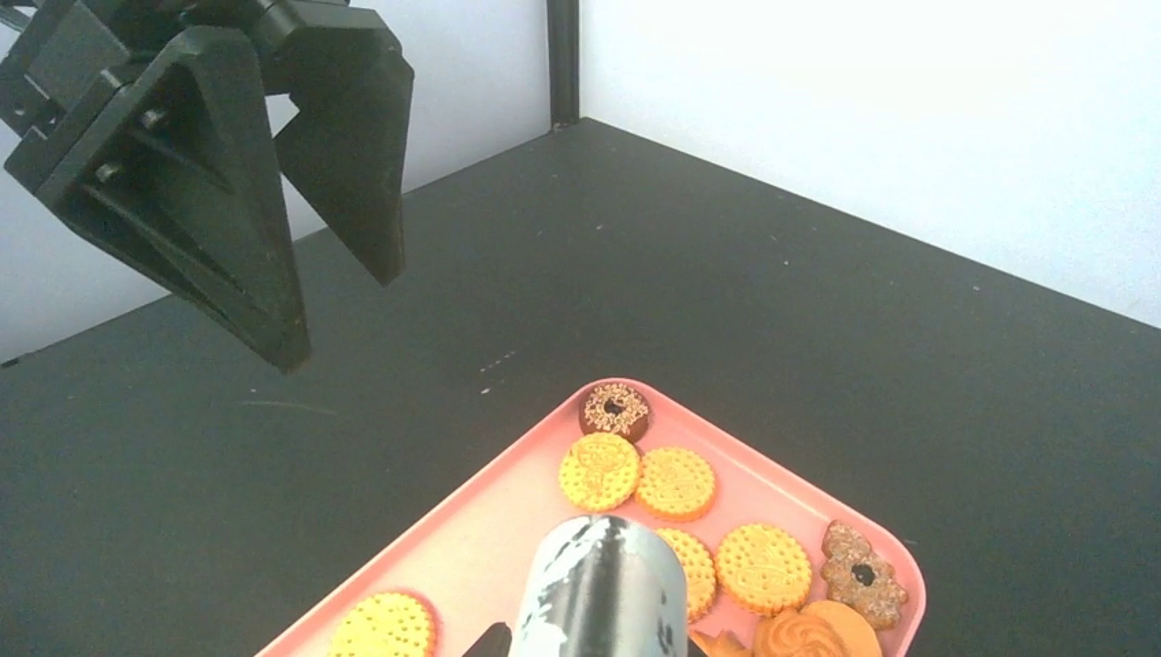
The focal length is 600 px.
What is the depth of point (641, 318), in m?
0.469
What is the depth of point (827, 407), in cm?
39.6
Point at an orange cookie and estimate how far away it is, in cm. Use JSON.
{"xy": [679, 485], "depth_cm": 33.6}
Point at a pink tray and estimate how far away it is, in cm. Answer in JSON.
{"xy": [457, 560], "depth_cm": 31.3}
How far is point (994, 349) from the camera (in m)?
0.437
